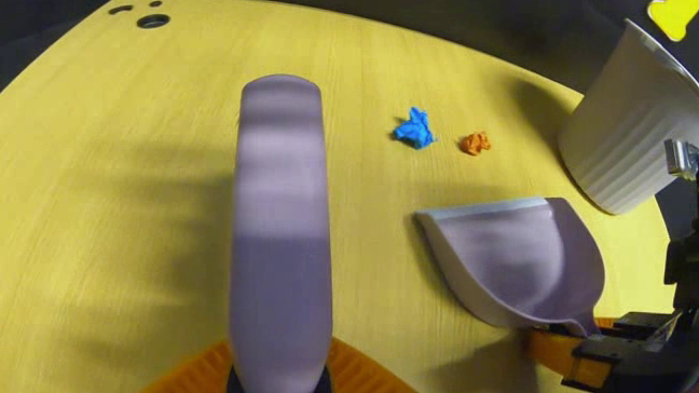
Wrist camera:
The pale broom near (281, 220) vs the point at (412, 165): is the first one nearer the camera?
yes
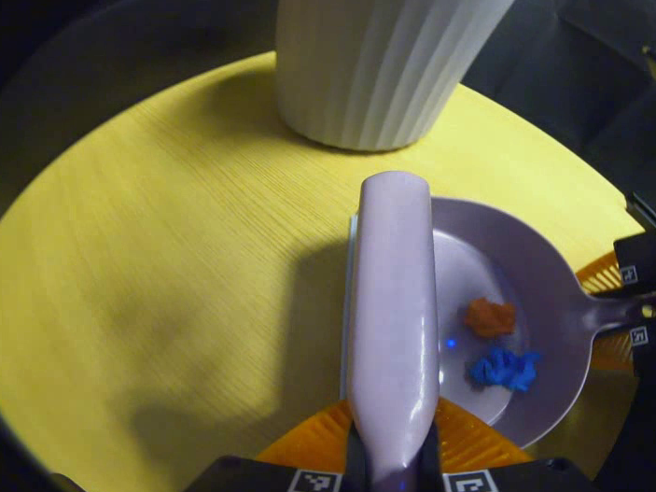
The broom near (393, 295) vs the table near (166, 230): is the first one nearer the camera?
yes
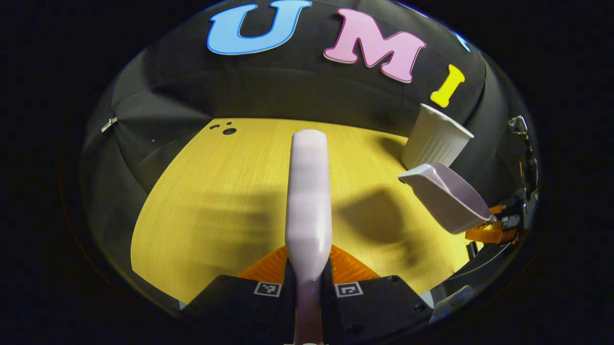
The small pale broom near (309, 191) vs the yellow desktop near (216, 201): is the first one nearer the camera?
yes
